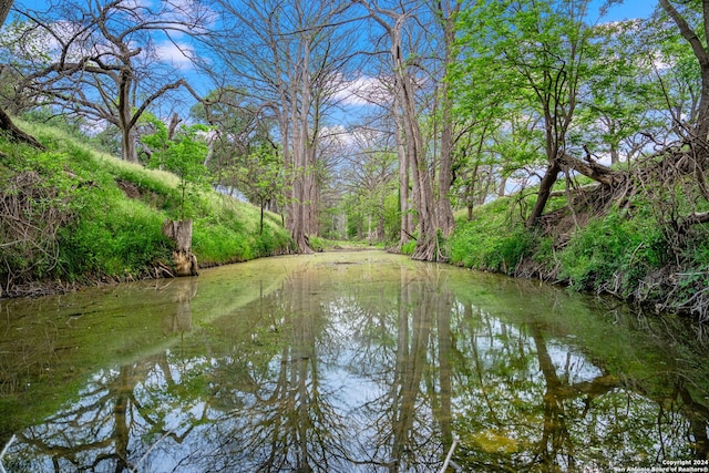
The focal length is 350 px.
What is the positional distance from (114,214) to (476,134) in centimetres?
1002

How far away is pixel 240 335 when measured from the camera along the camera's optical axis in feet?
8.54

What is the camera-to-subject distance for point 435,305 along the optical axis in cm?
372

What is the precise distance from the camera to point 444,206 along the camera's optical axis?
10742 mm

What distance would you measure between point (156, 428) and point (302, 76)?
1640 centimetres

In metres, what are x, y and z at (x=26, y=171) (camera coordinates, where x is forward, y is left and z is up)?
(4.35, 4.03, 0.80)

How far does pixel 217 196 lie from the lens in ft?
40.4

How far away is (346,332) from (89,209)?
4.84 m

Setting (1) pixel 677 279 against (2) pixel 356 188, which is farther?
(2) pixel 356 188

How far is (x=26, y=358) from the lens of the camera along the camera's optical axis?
6.76ft

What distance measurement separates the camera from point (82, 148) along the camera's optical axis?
24.9 ft

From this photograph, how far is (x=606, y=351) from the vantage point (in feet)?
7.16

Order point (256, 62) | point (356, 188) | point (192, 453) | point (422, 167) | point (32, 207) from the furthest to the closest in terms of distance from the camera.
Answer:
point (356, 188), point (256, 62), point (422, 167), point (32, 207), point (192, 453)

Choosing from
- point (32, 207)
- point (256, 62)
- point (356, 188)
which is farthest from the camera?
point (356, 188)

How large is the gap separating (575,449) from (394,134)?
17561 mm

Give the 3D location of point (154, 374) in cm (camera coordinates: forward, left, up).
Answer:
(184, 104, -72)

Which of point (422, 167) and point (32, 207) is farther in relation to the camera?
point (422, 167)

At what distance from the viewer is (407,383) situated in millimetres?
1721

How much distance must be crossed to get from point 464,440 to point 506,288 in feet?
13.2

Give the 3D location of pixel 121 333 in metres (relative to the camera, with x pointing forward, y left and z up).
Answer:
(2.59, 1.70, -0.71)

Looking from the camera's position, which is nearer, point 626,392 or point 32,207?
point 626,392

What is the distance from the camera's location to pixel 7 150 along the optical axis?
16.6ft

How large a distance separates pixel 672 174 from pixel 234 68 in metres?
12.8
